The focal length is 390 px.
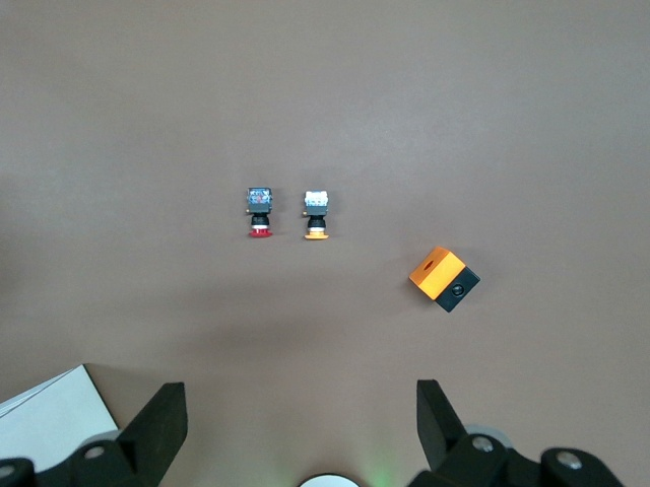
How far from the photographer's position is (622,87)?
2.053 feet

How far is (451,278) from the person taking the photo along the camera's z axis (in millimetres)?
589

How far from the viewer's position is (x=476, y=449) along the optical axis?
102 millimetres

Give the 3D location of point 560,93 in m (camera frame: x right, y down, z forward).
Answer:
(0.375, -0.244, 0.627)

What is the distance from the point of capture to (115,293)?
0.67 metres

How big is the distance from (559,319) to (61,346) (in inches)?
34.16

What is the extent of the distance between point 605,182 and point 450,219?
10.39 inches

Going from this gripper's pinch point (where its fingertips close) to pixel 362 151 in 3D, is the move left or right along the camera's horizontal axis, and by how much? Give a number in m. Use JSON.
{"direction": "right", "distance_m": 0.067}

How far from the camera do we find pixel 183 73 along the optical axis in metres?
0.63

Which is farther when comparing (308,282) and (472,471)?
(308,282)

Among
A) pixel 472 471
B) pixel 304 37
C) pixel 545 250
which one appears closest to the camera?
pixel 472 471

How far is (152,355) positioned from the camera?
684 millimetres

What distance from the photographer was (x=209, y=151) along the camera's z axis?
64.1 centimetres

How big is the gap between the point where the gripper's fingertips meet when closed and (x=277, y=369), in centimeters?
55.3

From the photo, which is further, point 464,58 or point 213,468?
point 213,468

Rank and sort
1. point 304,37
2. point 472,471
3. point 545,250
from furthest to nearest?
point 545,250 → point 304,37 → point 472,471

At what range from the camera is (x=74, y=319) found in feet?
2.22

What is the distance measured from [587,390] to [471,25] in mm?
653

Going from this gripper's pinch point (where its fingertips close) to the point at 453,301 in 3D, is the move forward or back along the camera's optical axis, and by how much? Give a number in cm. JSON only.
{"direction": "forward", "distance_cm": 43.1}

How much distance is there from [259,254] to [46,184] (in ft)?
1.22

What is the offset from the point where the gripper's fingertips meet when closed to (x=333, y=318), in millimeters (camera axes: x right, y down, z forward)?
(21, 66, 512)

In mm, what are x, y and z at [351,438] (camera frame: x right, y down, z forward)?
(44, 349, 703)

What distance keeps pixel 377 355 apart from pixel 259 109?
1.508ft

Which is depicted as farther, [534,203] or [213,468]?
[213,468]

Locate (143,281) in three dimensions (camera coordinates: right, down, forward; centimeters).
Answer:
(-31.4, 6.2, 66.8)

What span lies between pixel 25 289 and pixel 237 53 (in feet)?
1.76

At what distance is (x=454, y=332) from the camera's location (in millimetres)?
679
